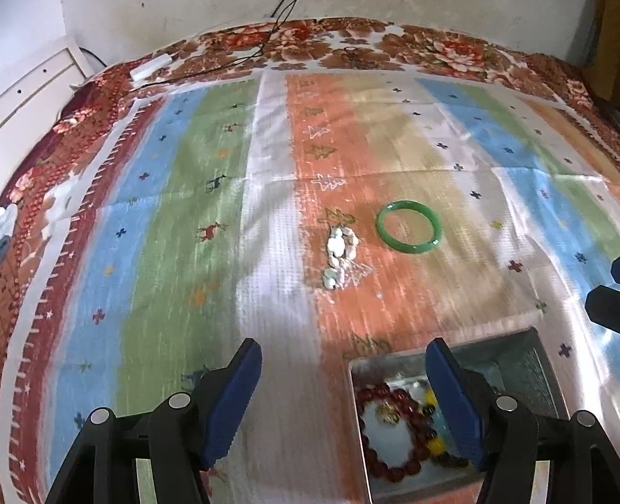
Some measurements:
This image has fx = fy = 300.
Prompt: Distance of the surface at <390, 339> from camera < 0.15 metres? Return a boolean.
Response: False

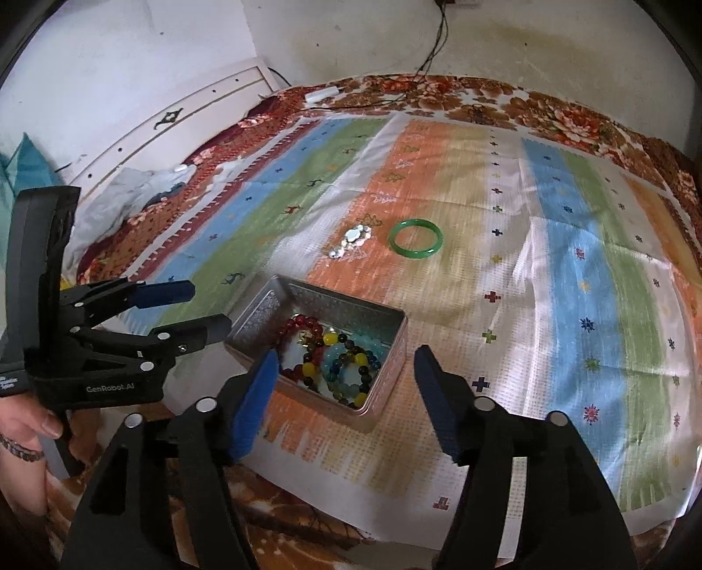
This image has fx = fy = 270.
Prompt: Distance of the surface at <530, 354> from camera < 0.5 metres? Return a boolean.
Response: True

